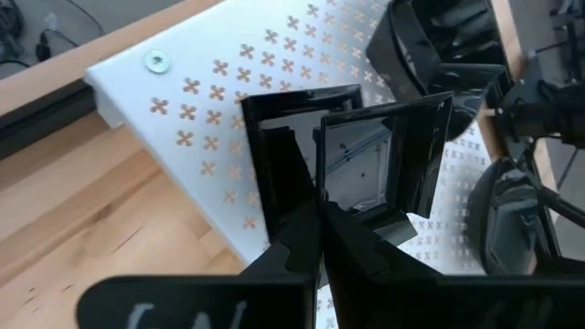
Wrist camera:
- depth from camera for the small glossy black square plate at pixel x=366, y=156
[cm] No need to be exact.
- 12 cm
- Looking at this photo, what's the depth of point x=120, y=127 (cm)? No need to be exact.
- 23 cm
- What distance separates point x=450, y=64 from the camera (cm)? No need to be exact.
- 21 cm
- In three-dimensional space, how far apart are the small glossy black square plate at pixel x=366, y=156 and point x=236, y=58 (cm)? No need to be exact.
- 7 cm
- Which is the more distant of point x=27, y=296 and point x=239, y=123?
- Point x=27, y=296
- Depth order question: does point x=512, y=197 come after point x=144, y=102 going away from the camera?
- Yes
